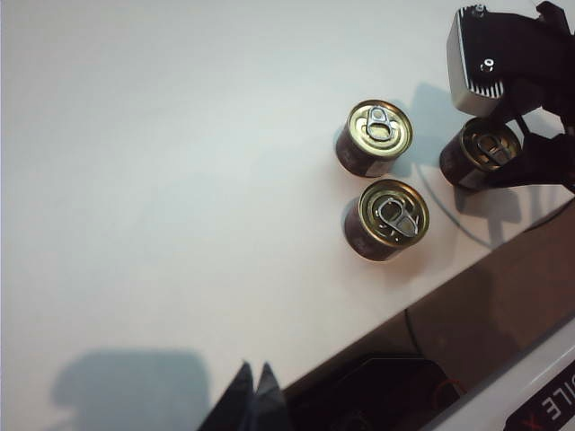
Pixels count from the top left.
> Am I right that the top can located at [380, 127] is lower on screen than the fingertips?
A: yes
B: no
B: no
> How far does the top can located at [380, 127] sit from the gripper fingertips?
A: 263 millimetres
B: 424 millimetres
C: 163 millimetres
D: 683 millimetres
A: 263 millimetres
